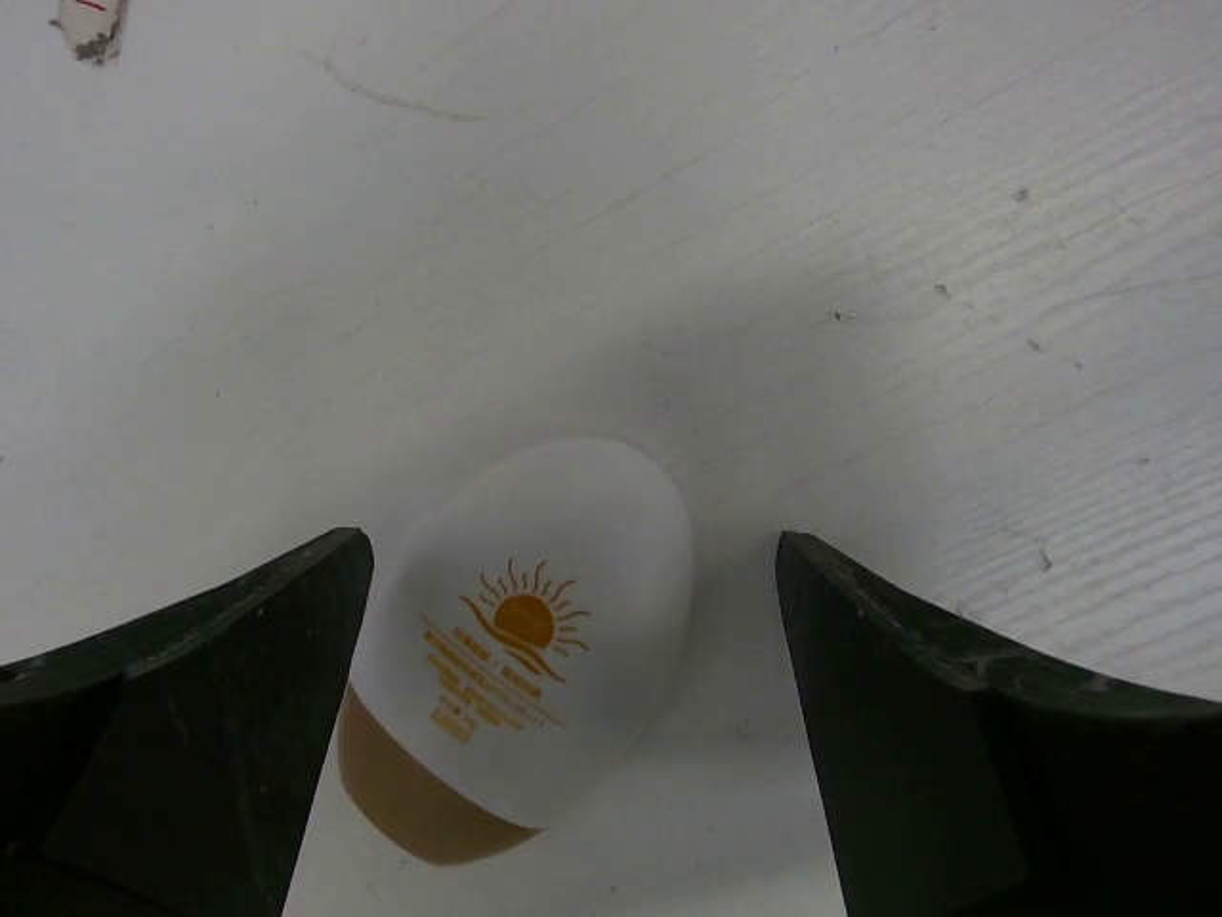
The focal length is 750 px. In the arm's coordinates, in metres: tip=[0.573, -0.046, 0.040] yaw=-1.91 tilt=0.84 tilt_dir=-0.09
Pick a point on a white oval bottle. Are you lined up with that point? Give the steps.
White oval bottle: at (545, 574)
Spot straight below the gripper: (569, 550)
Error right in the picture ≈ -0.003 m
Error up in the picture ≈ -0.003 m
Picture right, in the arm's axes = (cos(yaw), sin(yaw)) = (cos(-1.91), sin(-1.91)) = (-0.333, -0.943)
Picture up, in the arm's axes = (-sin(yaw), cos(yaw)) = (0.943, -0.333)
Move = error right × picture right + error up × picture up = -0.003 × (-0.333, -0.943) + (-0.003) × (0.943, -0.333) = (-0.002, 0.004) m
Target = tip + move = (0.573, -0.046) + (-0.002, 0.004) = (0.571, -0.042) m
Length of the move = √((-0.002)² + 0.004²) = 0.004 m
Lined up (within 0.02 m)? 0.004 < 0.02, so yes
